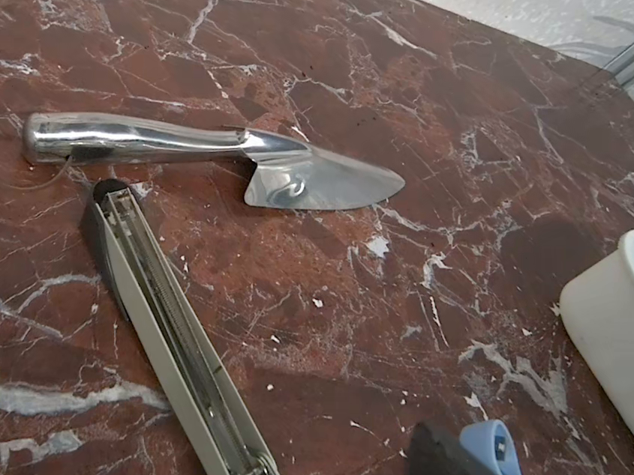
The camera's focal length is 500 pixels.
Query: Of the two, the point at (176, 179) and the point at (13, 314), which is closest to the camera?
A. the point at (13, 314)
B. the point at (176, 179)
Result: A
Query: Straight-line distance, the point at (500, 281) to the point at (518, 98)?
A. 55.3cm
B. 8.4cm
C. 15.7cm
D. 29.5cm
Result: D
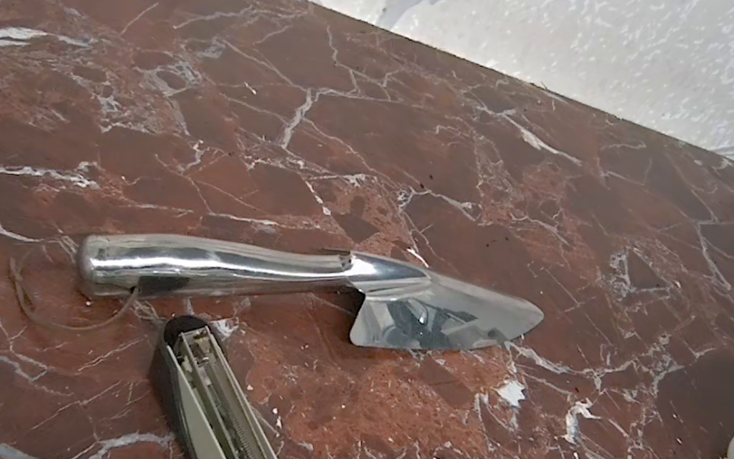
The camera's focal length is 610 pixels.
Query: Of the two, the point at (506, 300) and the point at (297, 445), which is closest to the camera?
A. the point at (506, 300)
B. the point at (297, 445)
Result: B
Query: Straight-line distance, the point at (641, 210) to the point at (652, 386)?
A. 6.4cm
B. 21.4cm
C. 11.7cm
Result: B
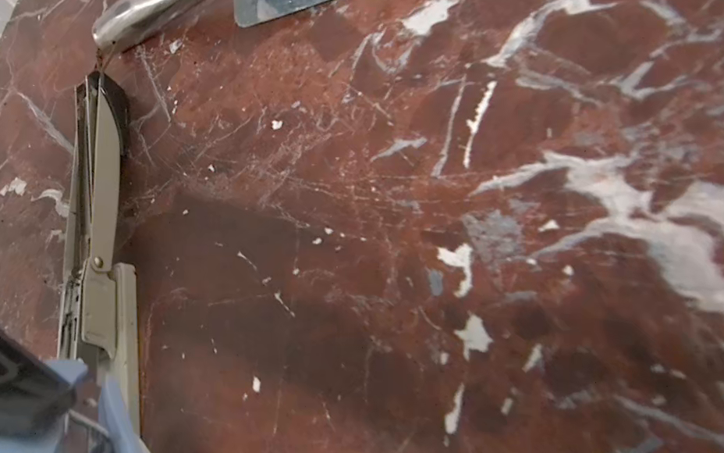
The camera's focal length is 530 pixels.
Query: Of the two, the point at (377, 5) and the point at (613, 83), which is closest to the camera?
A. the point at (613, 83)
B. the point at (377, 5)
Result: A
Query: Straight-line distance, the point at (720, 8) to the point at (613, 83)?
A. 3.0cm
B. 1.5cm
Result: A
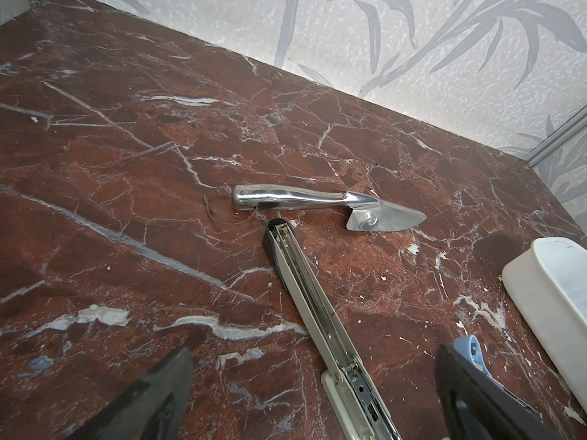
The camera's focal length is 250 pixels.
Query: Of the two, the point at (567, 318) and the point at (352, 425), which is closest to the camera?
A. the point at (352, 425)
B. the point at (567, 318)
Result: A
Query: Straight-line distance, the point at (567, 318) to the point at (352, 425)?
A. 30.3cm
B. 174.4cm
C. 54.3cm
D. 97.3cm
Result: A
